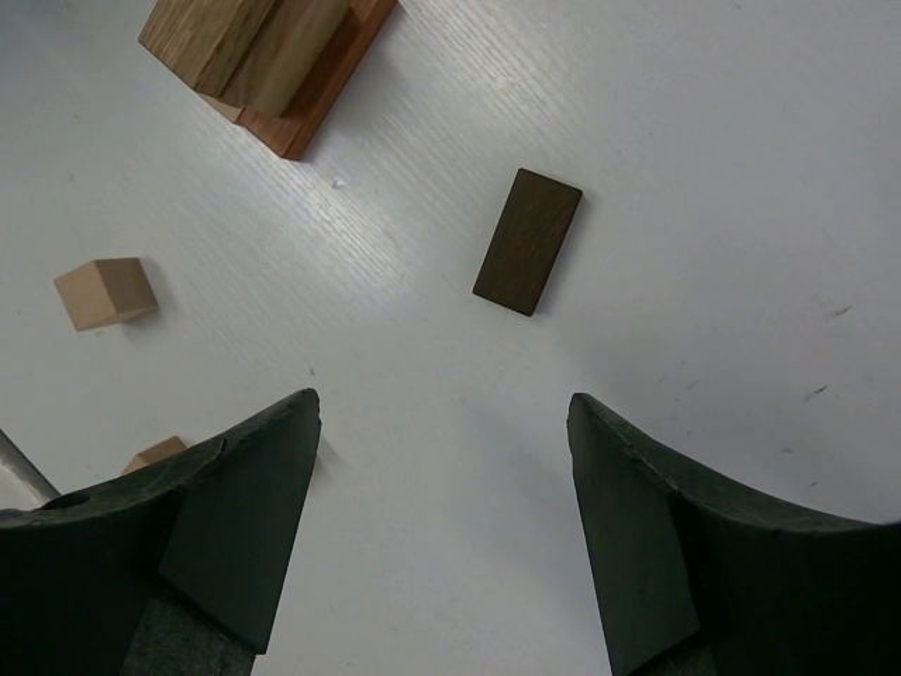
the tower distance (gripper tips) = 16.3 centimetres
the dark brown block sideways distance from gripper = 3.4 centimetres right
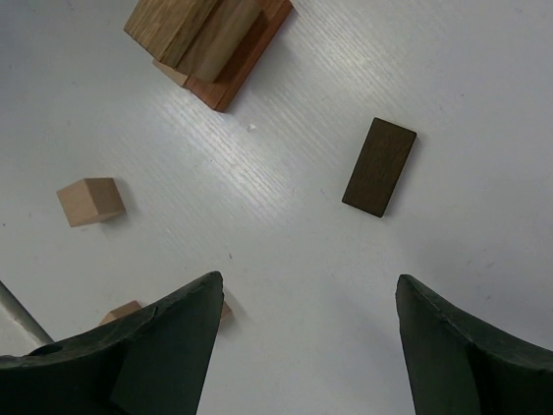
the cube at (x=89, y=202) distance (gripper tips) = 22.6 centimetres
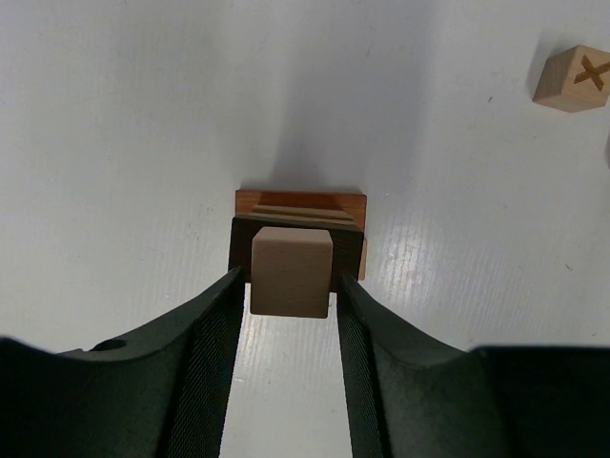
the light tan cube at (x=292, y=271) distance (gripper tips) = 1.1 centimetres
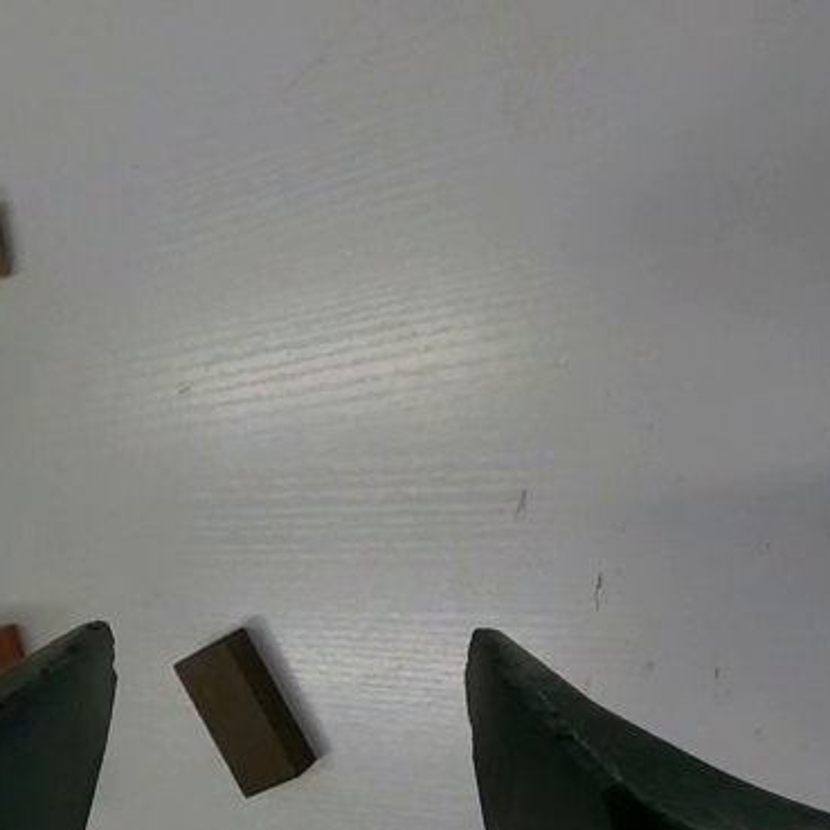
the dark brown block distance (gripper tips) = 19.4 centimetres
